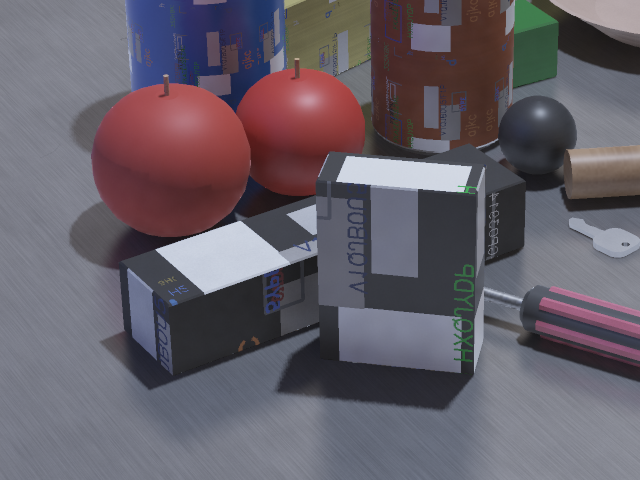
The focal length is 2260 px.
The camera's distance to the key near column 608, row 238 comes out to 1087 mm.
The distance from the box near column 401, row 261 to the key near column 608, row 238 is 155 mm.
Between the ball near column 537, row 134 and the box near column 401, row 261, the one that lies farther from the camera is the ball.
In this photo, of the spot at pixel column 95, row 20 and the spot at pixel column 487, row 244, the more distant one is the spot at pixel column 95, row 20.
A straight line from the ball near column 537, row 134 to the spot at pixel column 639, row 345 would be 172 mm long.
